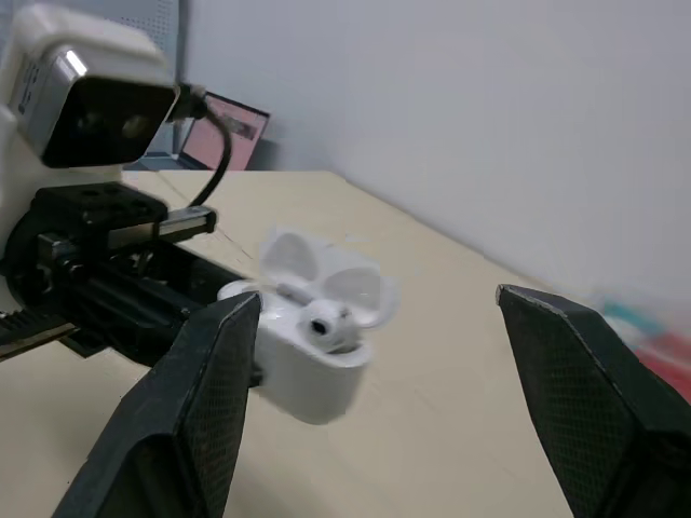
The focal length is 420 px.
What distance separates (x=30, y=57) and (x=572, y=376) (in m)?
0.16

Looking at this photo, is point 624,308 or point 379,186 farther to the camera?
point 379,186

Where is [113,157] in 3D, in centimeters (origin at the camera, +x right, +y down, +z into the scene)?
(-8.3, -3.8, 15.1)

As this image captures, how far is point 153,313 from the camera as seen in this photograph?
125 millimetres

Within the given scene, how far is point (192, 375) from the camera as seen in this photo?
0.06 m

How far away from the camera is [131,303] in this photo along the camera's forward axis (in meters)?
0.13

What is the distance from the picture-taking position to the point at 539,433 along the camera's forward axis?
0.08m

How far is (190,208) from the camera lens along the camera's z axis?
0.19 metres

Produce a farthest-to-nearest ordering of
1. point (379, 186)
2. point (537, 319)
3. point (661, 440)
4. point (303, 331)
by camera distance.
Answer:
point (379, 186), point (303, 331), point (537, 319), point (661, 440)

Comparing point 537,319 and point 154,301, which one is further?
point 154,301

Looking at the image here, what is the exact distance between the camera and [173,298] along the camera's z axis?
13.3 centimetres

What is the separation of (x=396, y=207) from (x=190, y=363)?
2.600ft

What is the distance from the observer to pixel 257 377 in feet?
0.39

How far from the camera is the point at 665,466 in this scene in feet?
0.18

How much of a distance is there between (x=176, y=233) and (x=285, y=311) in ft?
0.27

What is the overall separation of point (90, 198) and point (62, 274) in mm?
31

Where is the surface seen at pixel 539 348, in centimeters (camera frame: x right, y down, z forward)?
(3.8, 1.7, 8.2)

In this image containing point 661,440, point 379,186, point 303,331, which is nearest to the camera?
point 661,440

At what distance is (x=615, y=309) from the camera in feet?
1.90

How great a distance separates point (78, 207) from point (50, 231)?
0.042 feet

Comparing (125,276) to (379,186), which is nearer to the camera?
(125,276)

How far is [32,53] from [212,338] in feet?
0.36

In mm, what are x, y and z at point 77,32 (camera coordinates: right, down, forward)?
(-80, -68, 124)
